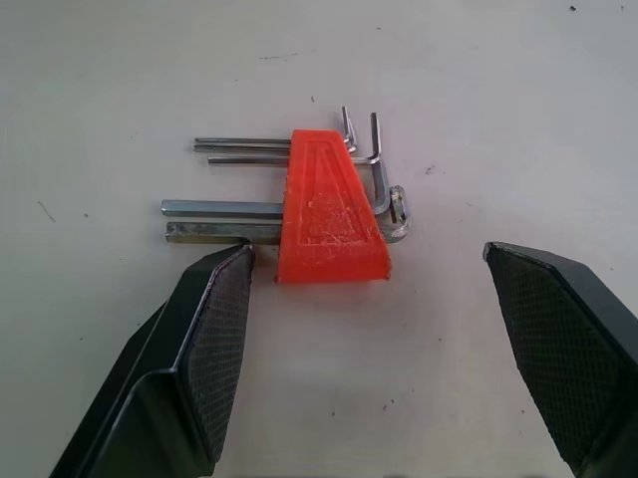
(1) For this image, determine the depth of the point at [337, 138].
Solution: 11.5 centimeters.
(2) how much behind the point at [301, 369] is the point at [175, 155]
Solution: 2.2 centimeters.
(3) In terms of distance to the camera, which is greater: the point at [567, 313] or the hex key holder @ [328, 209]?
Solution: The hex key holder @ [328, 209].
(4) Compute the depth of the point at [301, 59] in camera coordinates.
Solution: 14.1 centimeters.
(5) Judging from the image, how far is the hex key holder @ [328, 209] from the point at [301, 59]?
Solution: 6.9 centimeters.
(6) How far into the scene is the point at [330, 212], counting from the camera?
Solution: 10.3 centimeters.
